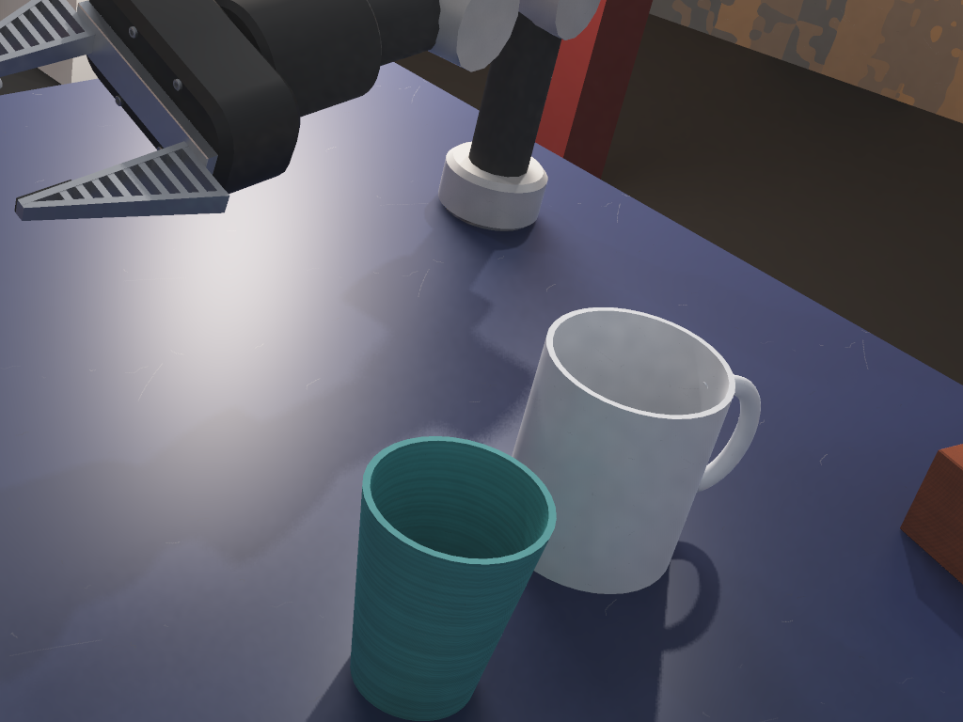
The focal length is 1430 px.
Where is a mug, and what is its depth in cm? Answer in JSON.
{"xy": [623, 451], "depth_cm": 62.1}
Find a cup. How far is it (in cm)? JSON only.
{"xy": [432, 595], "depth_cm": 52.8}
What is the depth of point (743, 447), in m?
0.706
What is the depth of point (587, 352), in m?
0.690
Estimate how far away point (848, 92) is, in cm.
327.2
